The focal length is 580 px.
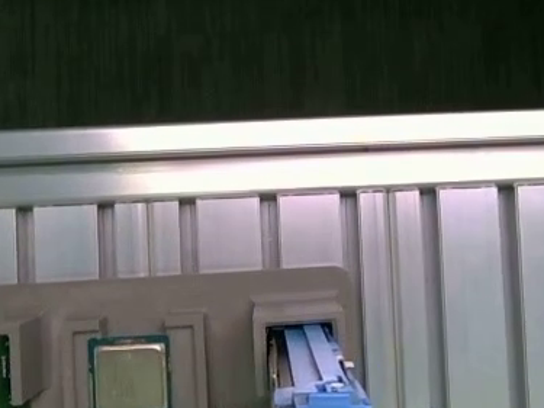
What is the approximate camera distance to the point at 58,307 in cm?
27.3

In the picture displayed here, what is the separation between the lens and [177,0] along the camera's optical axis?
43.23 inches

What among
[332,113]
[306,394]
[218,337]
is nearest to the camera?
[306,394]

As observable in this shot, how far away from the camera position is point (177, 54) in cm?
109.5

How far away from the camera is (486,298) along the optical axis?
0.925 feet

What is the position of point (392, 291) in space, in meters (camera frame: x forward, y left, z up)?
(0.283, -0.060, -0.043)

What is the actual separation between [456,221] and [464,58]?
2.985 ft

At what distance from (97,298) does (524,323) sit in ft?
0.68

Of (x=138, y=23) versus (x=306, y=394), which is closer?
(x=306, y=394)

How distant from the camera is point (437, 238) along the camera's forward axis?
28.3 centimetres

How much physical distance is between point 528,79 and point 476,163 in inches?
36.78

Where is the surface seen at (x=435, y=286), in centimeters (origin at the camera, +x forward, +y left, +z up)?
(28.3, -8.2, -4.1)

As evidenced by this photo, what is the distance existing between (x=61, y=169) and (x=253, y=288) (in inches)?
4.34

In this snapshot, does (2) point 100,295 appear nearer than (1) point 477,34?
Yes

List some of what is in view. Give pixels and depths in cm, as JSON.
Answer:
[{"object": "processor chip", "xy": [129, 378], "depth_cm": 26.2}]

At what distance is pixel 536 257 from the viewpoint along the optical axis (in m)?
0.28

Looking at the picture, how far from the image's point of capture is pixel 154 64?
43.12 inches

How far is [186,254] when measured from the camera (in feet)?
0.93
